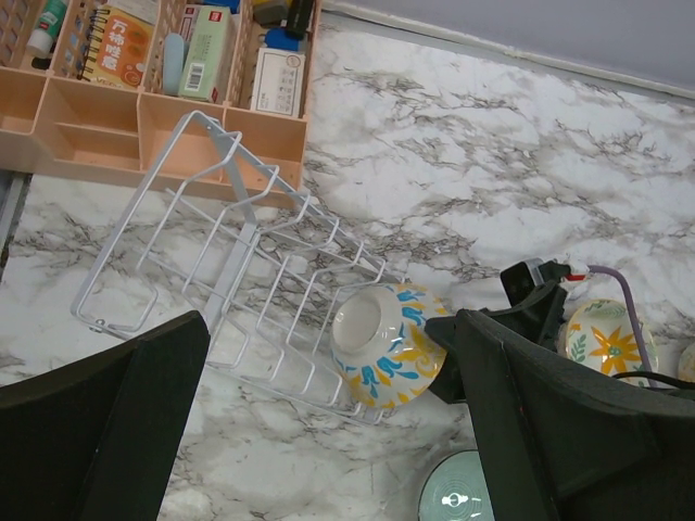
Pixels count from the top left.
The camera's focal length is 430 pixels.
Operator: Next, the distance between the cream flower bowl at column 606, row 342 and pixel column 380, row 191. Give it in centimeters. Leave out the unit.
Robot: 33.6
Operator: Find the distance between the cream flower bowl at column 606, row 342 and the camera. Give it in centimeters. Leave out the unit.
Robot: 52.2
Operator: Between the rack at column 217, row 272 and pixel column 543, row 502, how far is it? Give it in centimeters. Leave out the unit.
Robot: 42.4
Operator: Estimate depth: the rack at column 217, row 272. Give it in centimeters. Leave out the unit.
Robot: 46.2
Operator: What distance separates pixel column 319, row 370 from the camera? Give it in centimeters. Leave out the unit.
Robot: 45.8
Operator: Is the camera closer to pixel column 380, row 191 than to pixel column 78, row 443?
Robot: Nope.
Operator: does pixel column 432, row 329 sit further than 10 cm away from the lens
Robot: Yep.
